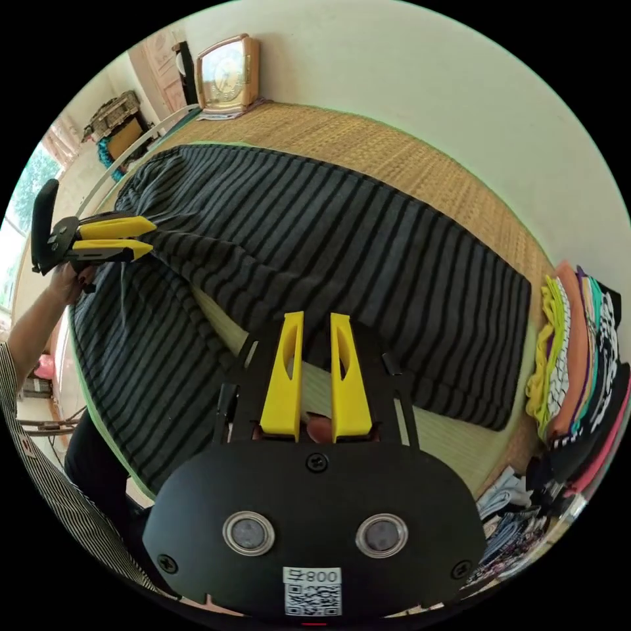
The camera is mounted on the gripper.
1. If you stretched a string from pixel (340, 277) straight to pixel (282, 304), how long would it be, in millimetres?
58
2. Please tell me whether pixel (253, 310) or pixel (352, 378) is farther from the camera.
pixel (253, 310)
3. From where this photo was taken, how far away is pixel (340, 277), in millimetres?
163
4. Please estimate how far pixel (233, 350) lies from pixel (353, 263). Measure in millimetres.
142
